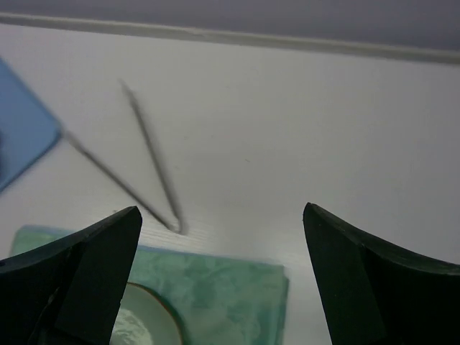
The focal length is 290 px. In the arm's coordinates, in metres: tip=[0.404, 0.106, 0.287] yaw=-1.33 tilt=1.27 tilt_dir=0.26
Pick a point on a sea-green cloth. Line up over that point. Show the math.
Sea-green cloth: pixel (237, 277)
Where the gripper would land: (246, 260)
Error right in the picture ≈ -0.012 m
Error up in the picture ≈ -0.022 m
Picture right, in the arm's axes = (cos(yaw), sin(yaw)) = (cos(-1.33), sin(-1.33)) = (0.238, -0.971)
Picture up, in the arm's axes = (-sin(yaw), cos(yaw)) = (0.971, 0.238)
Move = error right × picture right + error up × picture up = -0.012 × (0.238, -0.971) + (-0.022) × (0.971, 0.238) = (-0.024, 0.006) m
New position = tip + move = (0.404, 0.106) + (-0.024, 0.006) = (0.380, 0.112) m
Length of the move = √((-0.024)² + 0.006²) = 0.025 m
Lined up before the move (within 0.02 m)? 0.025 ≥ 0.02, so no
